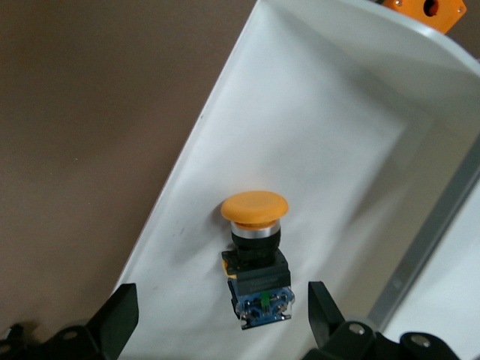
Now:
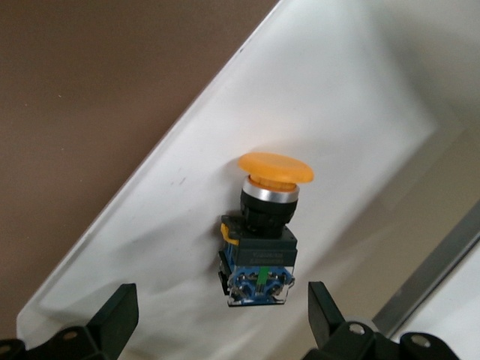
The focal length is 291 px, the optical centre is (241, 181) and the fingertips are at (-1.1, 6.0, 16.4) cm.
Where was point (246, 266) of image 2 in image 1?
[248, 294]
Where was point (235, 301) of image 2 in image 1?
[247, 324]
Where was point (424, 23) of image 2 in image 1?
[364, 48]
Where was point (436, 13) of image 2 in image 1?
[371, 41]
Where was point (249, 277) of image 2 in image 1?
[253, 303]
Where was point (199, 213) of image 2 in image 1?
[202, 253]
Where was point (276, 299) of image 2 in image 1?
[283, 315]
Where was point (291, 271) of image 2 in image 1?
[289, 290]
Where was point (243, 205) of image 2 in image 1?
[234, 243]
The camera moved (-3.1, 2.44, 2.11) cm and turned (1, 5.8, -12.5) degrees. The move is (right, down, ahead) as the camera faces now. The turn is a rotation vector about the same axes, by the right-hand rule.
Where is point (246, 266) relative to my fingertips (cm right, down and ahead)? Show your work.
Match in image 1: (248, 294)
Lens distortion: small
Corrected for the turn = (248, 294) rotated by (-1, -5.8, 12.5) degrees = (193, 296)
Parallax in x = 193 - 246 = -53 px
Pixels from centre = 193 - 241 = -48 px
Depth = (focal length * move right - pixels from centre * move ahead) / parallax = (291 * (-3.1) - (-48) * 2.11) / (-53) = (-902.1 - (-101.28)) / (-53) = -800.82 / (-53) = 15.1 cm
Right of the camera = (x - centre x) * depth / focal length = (246 - 241) * 15.1 / 291 = 0.3 cm
Down from the camera = (y - centre y) * depth / focal length = (266 - 181) * 15.1 / 291 = 4.4 cm
From the fingertips = (right, down, depth) - fingertips = (0.3, 4.4, 15.1) - (-1.1, 6.0, 16.4) = (1.4, -1.6, -1.3) cm
Between the fingers? maybe
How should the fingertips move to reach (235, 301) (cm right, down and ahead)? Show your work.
Match in image 1: (247, 324)
Lens distortion: small
Corrected for the turn = (247, 324) rotated by (-1, -5.8, 12.5) degrees = (185, 326)
Parallax in x = 185 - 235 = -50 px
Pixels from centre = 185 - 241 = -56 px
Depth = (focal length * move right - pixels from centre * move ahead) / parallax = (291 * (-3.1) - (-56) * 2.11) / (-50) = (-902.1 - (-118.16)) / (-50) = -783.94 / (-50) = 15.7 cm
Right of the camera = (x - centre x) * depth / focal length = (235 - 241) * 15.7 / 291 = -0.3 cm
Down from the camera = (y - centre y) * depth / focal length = (301 - 181) * 15.7 / 291 = 6.5 cm
From the fingertips = (right, down, depth) - fingertips = (-0.3, 6.5, 15.7) - (-1.1, 6.0, 16.4) = (0.8, 0.5, -0.7) cm
Between the fingers? yes
